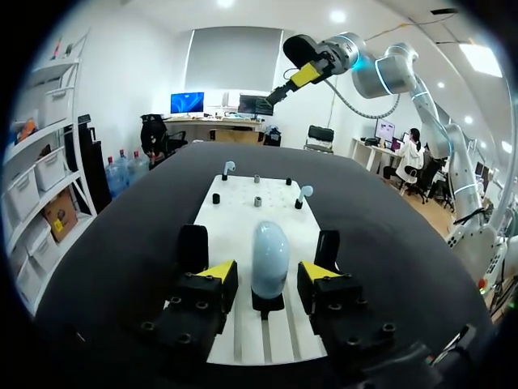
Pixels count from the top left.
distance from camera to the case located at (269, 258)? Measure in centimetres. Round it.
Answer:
Somewhere near 10 centimetres.
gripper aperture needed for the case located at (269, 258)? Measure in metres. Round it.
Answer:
Probably around 0.02 metres.
